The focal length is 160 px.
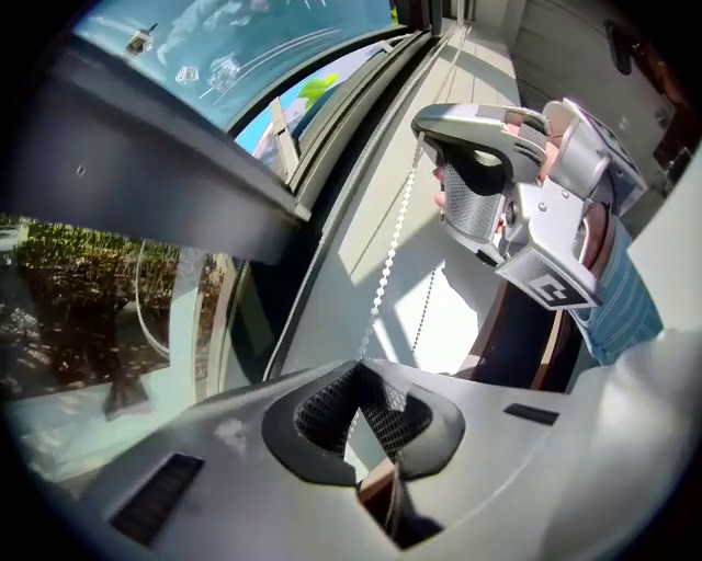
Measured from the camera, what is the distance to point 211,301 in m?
0.29

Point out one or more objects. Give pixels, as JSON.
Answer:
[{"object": "bead chain", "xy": [392, 250]}]

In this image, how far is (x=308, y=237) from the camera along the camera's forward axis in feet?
0.73

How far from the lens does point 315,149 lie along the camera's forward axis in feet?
0.60

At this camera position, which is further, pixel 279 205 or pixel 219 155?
pixel 279 205

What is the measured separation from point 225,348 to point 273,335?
0.15 m

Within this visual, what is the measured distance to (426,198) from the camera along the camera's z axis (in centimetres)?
21.6

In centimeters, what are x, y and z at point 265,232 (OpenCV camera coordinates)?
(-10.3, -5.5, 17.7)

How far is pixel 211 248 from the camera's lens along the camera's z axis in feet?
0.41

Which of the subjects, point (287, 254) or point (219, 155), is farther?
point (287, 254)

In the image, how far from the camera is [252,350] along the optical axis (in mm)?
247

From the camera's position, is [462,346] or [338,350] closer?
[462,346]

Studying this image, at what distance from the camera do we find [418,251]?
0.709ft

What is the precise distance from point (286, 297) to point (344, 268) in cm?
9.4

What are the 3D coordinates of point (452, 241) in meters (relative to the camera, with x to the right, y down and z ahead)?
(0.134, -0.053, 0.205)

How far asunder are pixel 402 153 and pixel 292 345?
1.209 ft

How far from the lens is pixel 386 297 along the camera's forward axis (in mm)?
225

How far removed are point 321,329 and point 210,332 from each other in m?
0.27
